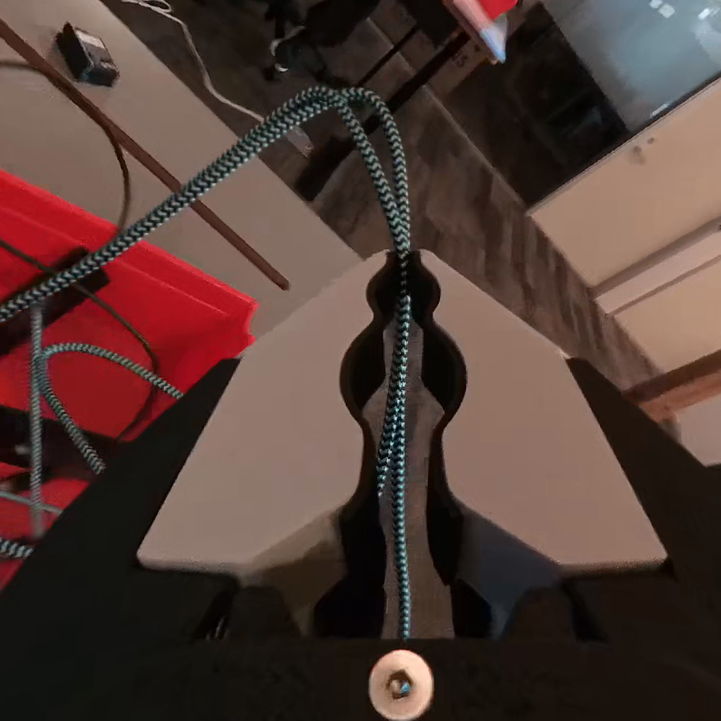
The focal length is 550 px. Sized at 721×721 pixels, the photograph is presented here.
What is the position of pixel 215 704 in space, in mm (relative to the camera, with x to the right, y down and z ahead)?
(-12, 30, 54)

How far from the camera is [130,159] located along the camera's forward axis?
589mm

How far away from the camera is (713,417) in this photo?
4.03 metres

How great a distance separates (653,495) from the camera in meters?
0.07

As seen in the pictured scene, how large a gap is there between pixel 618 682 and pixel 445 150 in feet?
12.39

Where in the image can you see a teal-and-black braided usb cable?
(91, 262)

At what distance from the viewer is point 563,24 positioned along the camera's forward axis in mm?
3229

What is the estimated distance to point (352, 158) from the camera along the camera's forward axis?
2.51m

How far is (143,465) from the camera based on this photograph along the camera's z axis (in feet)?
0.27

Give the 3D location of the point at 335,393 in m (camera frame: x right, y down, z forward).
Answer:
(-0.003, 0.004, 0.090)

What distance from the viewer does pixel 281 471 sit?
7.9 centimetres

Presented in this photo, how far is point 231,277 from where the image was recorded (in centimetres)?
61.9
